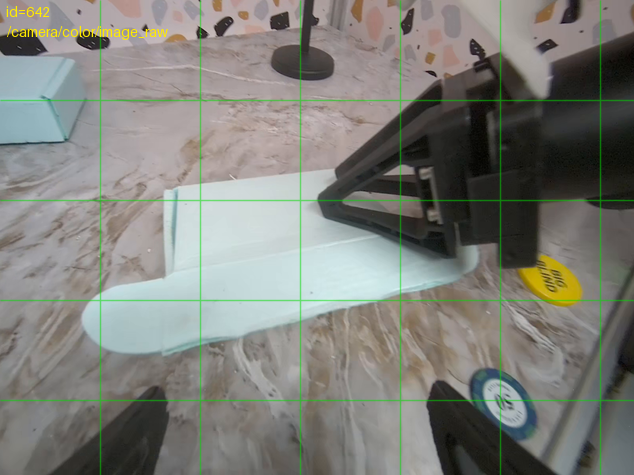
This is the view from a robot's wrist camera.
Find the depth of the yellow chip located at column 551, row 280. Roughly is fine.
255 millimetres.

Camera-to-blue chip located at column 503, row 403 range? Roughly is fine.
181 millimetres.

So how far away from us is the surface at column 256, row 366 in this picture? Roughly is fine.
168 millimetres.

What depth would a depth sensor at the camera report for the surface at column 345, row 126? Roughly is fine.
384 millimetres.

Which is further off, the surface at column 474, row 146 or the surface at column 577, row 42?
The surface at column 577, row 42.

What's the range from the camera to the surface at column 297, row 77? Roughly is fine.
464 millimetres.

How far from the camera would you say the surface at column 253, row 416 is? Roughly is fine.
151 millimetres.

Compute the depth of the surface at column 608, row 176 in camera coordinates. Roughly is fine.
111 millimetres.

